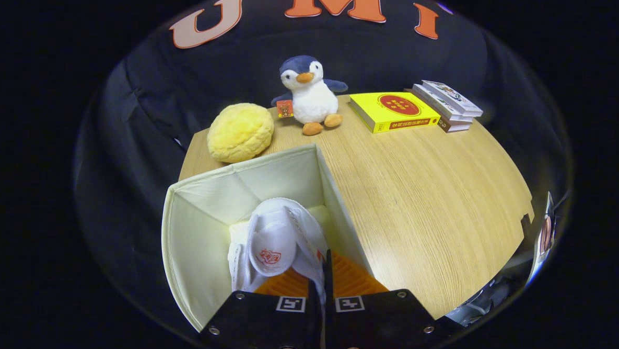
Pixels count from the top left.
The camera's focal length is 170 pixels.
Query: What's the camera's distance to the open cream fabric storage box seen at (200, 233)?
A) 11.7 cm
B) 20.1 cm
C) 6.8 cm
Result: B)
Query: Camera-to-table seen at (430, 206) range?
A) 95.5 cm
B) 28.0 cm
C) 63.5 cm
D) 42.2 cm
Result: B)
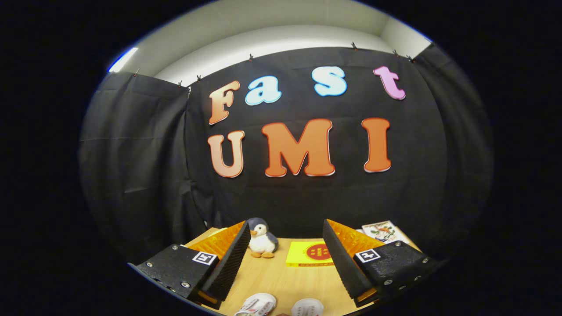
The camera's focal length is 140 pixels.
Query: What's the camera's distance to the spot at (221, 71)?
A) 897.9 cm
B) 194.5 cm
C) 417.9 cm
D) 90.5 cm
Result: D)
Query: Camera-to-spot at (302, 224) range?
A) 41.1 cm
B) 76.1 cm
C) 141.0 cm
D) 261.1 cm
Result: B)
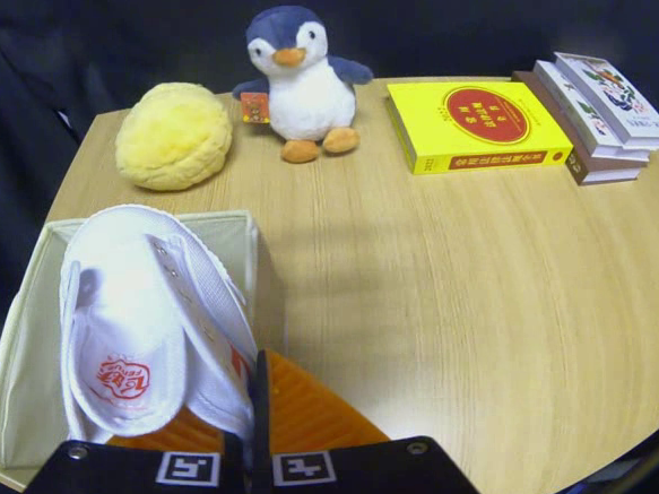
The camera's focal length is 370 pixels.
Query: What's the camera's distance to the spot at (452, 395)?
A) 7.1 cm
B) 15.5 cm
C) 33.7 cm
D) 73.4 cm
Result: C)
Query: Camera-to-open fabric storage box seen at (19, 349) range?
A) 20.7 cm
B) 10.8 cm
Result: A)
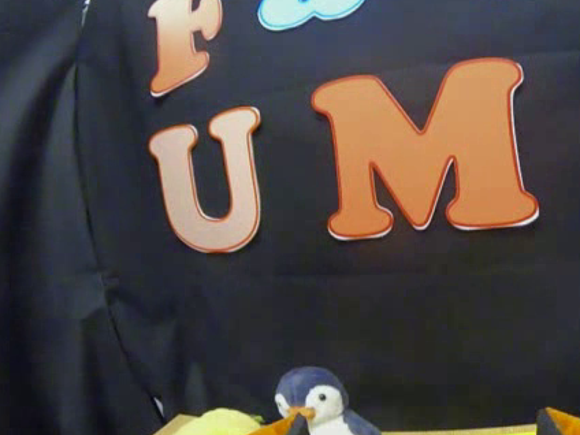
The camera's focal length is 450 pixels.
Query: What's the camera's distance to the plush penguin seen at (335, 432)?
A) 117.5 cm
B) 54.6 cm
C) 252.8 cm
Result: B)
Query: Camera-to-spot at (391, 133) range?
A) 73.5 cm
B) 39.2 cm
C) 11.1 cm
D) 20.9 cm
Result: A)
